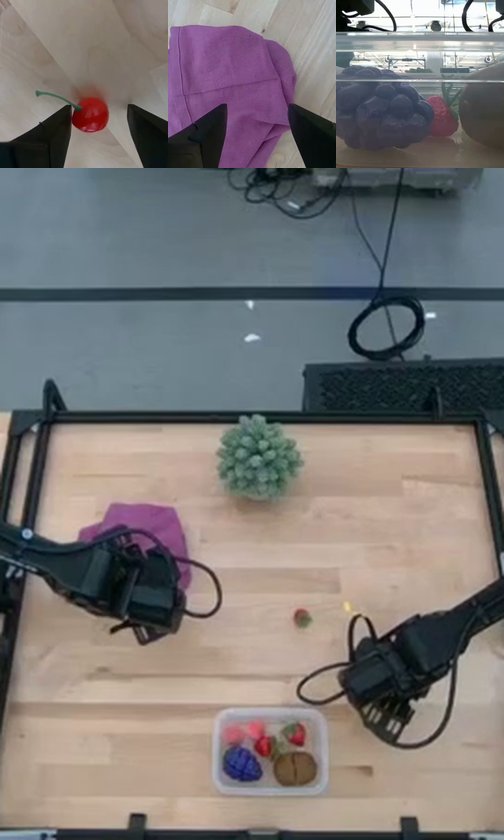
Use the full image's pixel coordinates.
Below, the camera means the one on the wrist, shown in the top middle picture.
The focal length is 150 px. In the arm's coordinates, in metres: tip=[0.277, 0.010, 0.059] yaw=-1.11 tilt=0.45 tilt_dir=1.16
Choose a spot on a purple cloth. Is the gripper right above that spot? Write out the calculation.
Purple cloth: at (225, 79)
Spot straight below the gripper: (269, 103)
Gap right in the picture ≈ -0.047 m
Gap up in the picture ≈ 0.026 m
Picture right, in the arm's axes = (cos(yaw), sin(yaw)) = (cos(-1.11), sin(-1.11)) = (0.445, -0.896)
Picture up, in the arm's axes = (-sin(yaw), cos(yaw)) = (0.896, 0.445)
Move = gap right * picture right + gap up * picture up = -0.047 * (0.445, -0.896) + 0.026 * (0.896, 0.445) = (0.002, 0.054) m
New position = tip + move = (0.277, 0.010) + (0.002, 0.054) = (0.279, 0.064) m
Length of the move = sqrt(0.002^2 + 0.054^2) = 0.054 m
Lined up (within 0.02 m)? 0.054 >= 0.02, so no
